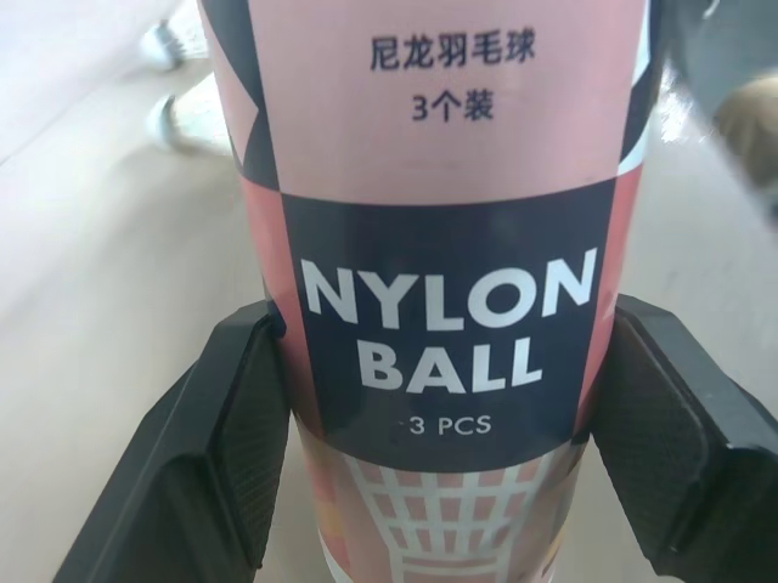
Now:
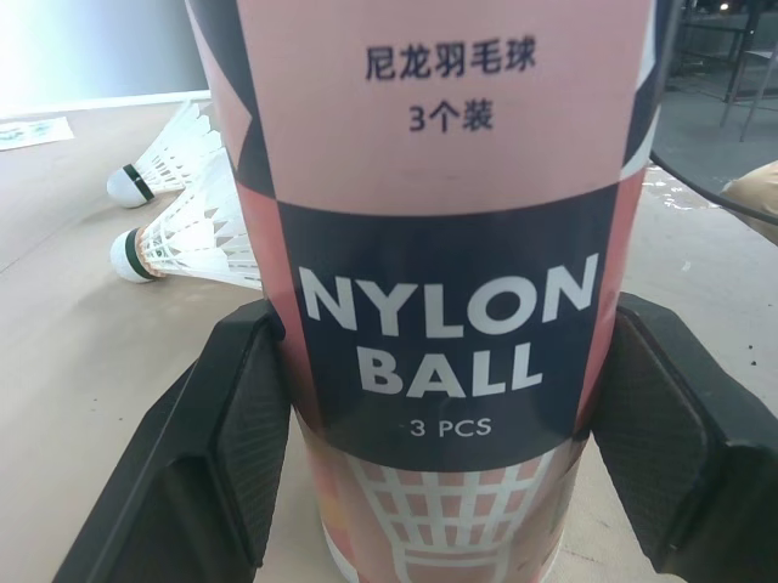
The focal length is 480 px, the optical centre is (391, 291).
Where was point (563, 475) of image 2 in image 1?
on the gripper
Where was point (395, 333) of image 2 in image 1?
moved
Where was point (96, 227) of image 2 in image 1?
[132, 92]
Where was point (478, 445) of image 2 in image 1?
on the gripper
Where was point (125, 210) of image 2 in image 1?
[156, 77]
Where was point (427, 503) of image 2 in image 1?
moved
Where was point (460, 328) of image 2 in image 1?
moved
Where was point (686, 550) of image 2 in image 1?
on the gripper
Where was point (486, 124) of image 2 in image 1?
moved
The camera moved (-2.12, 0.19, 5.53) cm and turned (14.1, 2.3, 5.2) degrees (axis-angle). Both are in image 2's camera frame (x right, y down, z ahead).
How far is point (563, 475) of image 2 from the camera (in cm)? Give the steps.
In image 1: it moves with the camera, so can't triangulate
Depth: about 8.2 cm
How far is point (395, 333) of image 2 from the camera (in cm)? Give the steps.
In image 1: it moved, so can't triangulate
Depth: about 6.1 cm
